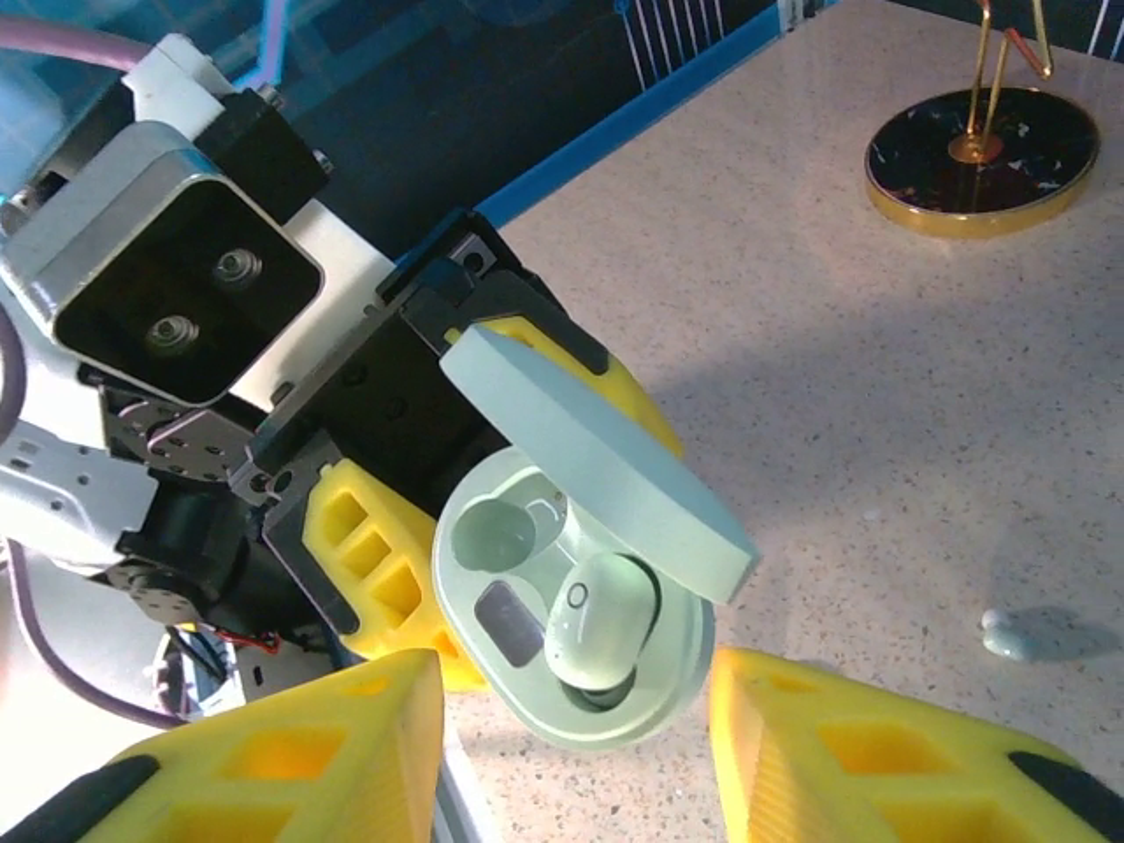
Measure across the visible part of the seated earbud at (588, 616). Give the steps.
True span ≈ 1.6 cm
Opposite edges: (555, 602), (645, 642)
Span in the image = √((645 - 555)² + (642 - 602)²) = 98 px
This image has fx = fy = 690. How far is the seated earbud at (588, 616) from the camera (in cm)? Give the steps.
Depth = focal length · true span / span in the image = 690 · 1.6 / 98 = 11.3 cm
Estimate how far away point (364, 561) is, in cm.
14.6
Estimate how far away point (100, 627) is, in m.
0.58
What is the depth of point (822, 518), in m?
0.42
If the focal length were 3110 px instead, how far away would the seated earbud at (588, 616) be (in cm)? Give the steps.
Depth = focal length · true span / span in the image = 3110 · 1.6 / 98 = 50.8 cm
